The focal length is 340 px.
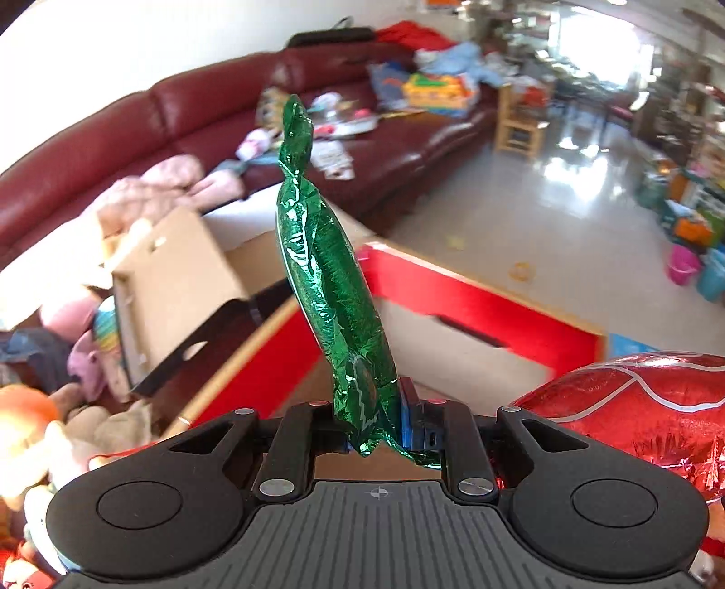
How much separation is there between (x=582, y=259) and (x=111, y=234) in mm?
1865

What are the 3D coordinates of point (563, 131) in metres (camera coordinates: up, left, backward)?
(2.061, -2.162, -3.134)

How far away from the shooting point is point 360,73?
1652 millimetres

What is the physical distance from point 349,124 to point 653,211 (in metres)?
2.37

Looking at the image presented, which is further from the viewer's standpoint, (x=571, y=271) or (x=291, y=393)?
(x=571, y=271)

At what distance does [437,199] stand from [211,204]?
1269 millimetres

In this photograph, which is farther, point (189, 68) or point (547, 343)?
point (189, 68)

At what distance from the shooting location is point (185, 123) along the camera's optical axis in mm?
1022

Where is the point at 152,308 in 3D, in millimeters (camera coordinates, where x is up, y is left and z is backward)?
(-2, 397, -503)

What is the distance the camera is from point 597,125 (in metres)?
3.41

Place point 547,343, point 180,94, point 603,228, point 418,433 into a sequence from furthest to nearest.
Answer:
point 603,228, point 180,94, point 547,343, point 418,433

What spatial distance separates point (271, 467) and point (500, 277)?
140.6cm

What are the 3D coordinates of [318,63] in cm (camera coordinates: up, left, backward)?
(128.2, 30.9, -142.1)

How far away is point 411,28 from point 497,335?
272.5cm

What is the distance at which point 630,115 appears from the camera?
3091mm

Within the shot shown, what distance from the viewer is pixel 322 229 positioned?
102 mm

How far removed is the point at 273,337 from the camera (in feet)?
0.86

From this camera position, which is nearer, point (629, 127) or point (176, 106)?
point (176, 106)

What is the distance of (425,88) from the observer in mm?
1644

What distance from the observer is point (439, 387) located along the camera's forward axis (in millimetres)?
456

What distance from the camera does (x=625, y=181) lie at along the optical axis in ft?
7.58

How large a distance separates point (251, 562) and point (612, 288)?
1732 mm

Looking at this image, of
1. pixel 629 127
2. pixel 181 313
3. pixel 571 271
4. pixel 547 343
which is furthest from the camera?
pixel 629 127
